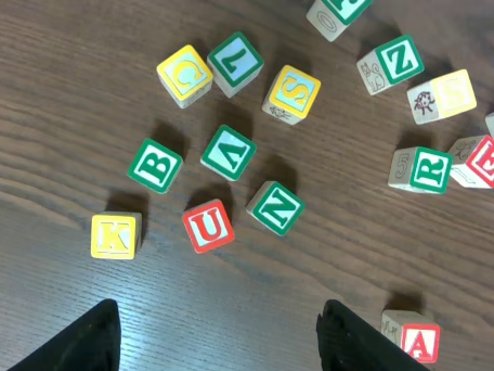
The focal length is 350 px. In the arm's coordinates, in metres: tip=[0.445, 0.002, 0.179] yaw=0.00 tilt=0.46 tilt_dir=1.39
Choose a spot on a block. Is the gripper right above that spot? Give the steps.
Block: pixel (184, 72)
Where the gripper would land: (196, 242)
Offset right in the picture ≈ -0.009 m
Offset up in the picture ≈ 0.118 m
Picture right, in the arm's axes = (cos(yaw), sin(yaw)) = (cos(0.00), sin(0.00)) = (1.000, 0.000)
Picture up, in the arm's axes = (-sin(yaw), cos(yaw)) = (0.000, 1.000)
Move = offset right × picture right + offset up × picture up = -0.009 × (1.000, 0.000) + 0.118 × (0.000, 1.000) = (-0.009, 0.118) m
Target = tip + move = (0.445, 0.002) + (-0.009, 0.118) = (0.436, 0.120) m
Length of the move = √((-0.009)² + 0.118²) = 0.118 m
Lined up (within 0.02 m)? 0.118 ≥ 0.02, so no
